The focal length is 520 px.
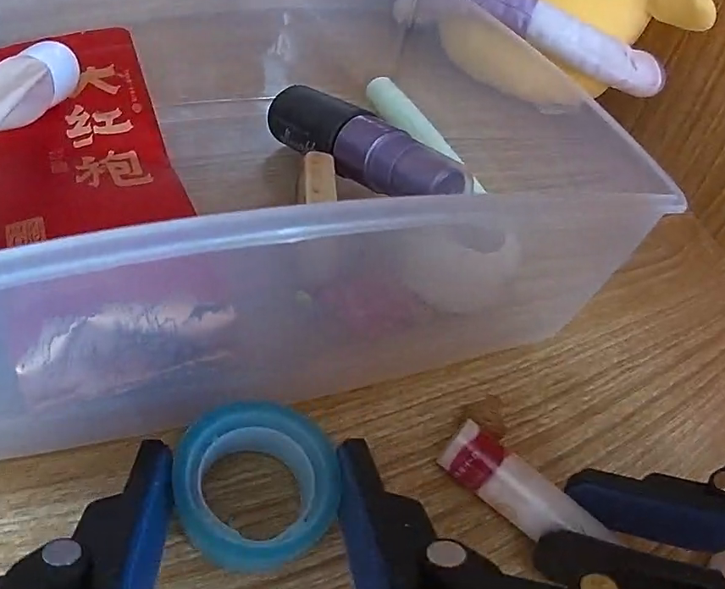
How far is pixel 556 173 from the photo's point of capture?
174mm

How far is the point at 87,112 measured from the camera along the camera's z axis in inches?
5.36

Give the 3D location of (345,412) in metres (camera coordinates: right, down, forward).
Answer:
(-0.004, 0.033, 0.144)

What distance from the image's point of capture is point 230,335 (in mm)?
97

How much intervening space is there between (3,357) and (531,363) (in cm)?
15.9

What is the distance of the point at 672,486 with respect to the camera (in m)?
0.12

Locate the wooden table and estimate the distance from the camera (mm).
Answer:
(637,388), 184 mm

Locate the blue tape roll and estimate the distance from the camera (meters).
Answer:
(253, 487), 0.123 meters

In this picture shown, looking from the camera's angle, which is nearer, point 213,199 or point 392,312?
point 392,312

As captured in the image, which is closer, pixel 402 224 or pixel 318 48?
pixel 402 224

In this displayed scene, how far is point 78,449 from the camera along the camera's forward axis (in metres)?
0.11

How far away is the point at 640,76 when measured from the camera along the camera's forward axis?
228mm

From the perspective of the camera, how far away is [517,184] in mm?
193

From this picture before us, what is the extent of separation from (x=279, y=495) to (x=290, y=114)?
0.443 ft

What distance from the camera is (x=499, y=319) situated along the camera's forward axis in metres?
0.15

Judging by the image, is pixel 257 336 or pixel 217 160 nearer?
pixel 257 336

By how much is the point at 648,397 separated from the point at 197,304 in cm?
17.9

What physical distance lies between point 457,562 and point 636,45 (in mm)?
369

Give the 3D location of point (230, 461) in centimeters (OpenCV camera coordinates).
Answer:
(-3.3, 4.3, 12.5)

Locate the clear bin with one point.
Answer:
(339, 286)
